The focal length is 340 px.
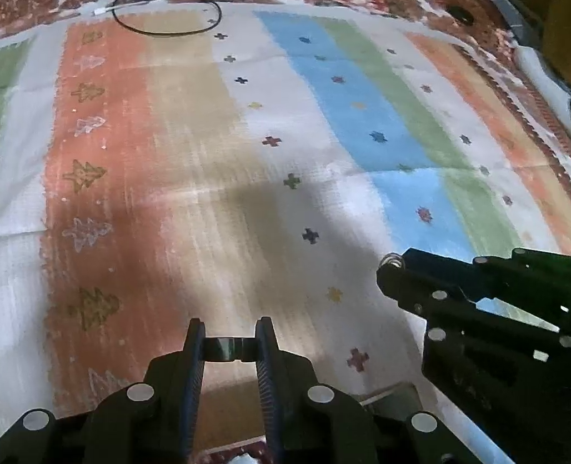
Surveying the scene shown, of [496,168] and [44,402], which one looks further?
[496,168]

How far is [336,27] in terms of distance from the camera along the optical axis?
55.8cm

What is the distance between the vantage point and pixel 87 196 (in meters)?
0.265

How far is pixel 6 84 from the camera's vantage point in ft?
1.022

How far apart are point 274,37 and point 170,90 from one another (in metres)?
0.219

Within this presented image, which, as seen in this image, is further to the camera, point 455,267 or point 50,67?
point 50,67

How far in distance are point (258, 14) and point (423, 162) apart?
0.381 meters

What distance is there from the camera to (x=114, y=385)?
194 millimetres

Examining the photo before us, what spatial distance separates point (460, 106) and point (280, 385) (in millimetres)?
607

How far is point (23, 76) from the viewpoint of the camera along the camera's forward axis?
324mm

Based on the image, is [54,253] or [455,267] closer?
[455,267]

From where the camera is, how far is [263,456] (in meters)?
0.194

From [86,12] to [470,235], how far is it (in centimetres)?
67.3

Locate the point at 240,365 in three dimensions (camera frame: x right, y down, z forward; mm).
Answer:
(-31, 96, 232)

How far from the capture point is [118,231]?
257mm

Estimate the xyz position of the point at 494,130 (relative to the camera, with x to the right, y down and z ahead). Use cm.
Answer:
(38.8, -18.4, 52.1)

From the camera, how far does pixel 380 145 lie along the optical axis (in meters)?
0.392

